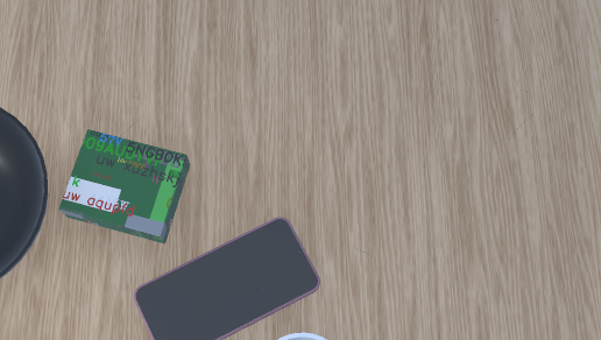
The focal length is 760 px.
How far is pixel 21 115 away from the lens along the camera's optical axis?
66.2 centimetres

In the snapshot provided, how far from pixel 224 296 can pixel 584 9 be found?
16.25 inches

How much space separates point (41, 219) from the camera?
1.883 feet

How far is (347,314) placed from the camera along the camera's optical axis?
2.031 feet

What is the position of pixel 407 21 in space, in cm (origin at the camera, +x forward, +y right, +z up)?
(70.1, 9.6, 13.4)

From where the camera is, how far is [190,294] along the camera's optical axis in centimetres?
61.1

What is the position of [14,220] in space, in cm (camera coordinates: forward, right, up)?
(62.7, -24.1, -4.3)

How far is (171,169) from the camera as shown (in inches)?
24.44

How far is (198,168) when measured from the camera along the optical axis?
0.652 metres

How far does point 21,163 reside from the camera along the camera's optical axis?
627 mm

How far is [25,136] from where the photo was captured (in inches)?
23.78

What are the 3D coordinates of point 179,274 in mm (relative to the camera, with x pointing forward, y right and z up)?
(616, -98, -85)

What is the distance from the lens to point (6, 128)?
2.020 feet
